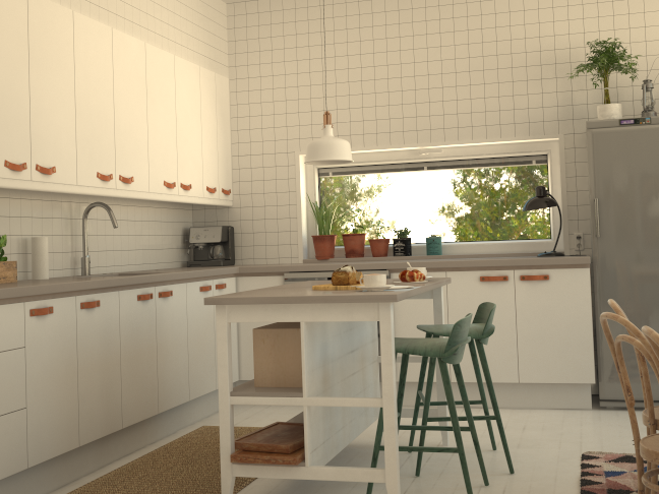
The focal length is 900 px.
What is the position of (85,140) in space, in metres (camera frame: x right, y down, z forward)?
(-1.29, -0.56, 4.72)

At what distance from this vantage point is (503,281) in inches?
221

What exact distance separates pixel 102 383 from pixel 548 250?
3.25m

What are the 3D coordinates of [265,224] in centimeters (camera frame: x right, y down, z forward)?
(-47, -17, 663)

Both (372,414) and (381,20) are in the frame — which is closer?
(372,414)

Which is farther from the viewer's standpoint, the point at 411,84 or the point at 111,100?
the point at 411,84

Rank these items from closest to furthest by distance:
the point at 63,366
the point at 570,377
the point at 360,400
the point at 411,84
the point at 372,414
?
the point at 360,400 < the point at 63,366 < the point at 372,414 < the point at 570,377 < the point at 411,84

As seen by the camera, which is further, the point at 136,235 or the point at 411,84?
the point at 411,84

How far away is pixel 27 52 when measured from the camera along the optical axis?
4.23 meters

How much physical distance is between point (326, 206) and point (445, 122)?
1093 mm

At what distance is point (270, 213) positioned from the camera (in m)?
6.63

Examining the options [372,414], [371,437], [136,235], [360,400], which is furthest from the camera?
[136,235]

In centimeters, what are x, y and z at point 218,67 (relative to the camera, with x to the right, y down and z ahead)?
(-81, -131, 651)

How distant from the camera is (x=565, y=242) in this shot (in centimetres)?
606

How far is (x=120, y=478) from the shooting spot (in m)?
4.23

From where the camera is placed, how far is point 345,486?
4.01 metres

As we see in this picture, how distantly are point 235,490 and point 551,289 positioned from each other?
2492 mm

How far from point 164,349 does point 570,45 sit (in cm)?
333

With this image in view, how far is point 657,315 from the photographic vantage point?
5416 mm

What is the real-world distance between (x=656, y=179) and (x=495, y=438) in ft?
6.11

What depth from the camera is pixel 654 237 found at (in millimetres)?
5413

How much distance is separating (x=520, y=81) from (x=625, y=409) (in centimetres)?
224

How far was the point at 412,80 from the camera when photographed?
632cm
